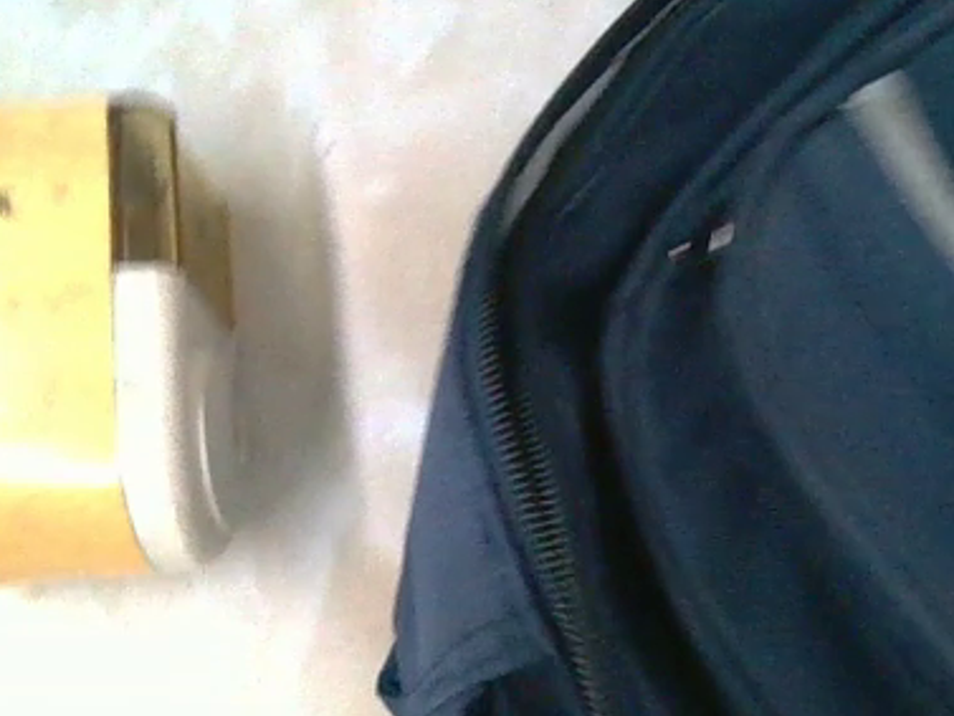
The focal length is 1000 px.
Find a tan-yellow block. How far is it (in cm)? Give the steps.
Pixel: (8, 375)
Opposite edges: (23, 103), (31, 583)
Apparent size = √((31 − 23)² + (583 − 103)²) = 480 px
Physical size ≈ 8.5 cm
Distance = focal length × physical size ÷ apparent size = 1000 × 8.5 ÷ 480 = 17.7 cm
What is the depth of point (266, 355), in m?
0.219
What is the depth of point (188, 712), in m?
0.203
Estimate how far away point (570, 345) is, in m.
0.174
